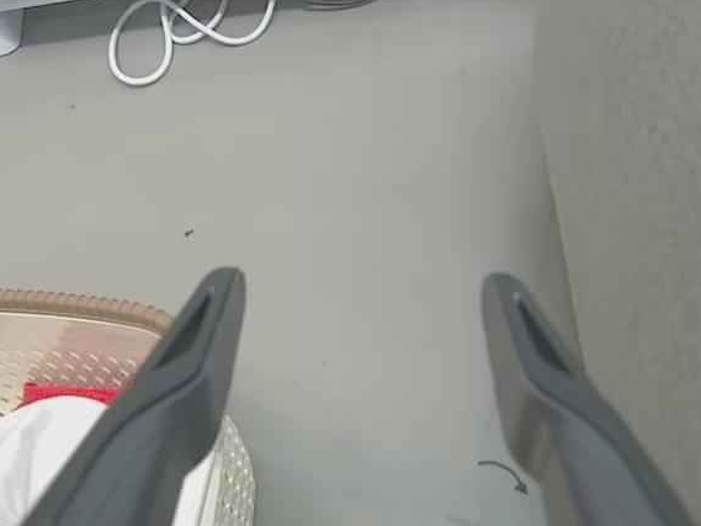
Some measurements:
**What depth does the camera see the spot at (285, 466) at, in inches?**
16.1 inches

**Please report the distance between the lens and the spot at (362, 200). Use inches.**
20.7 inches

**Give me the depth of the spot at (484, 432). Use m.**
0.401 meters

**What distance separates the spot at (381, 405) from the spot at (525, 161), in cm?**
25.2 centimeters

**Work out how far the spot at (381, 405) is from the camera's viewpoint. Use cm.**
42.2 centimeters

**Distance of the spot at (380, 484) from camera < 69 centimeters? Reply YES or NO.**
YES

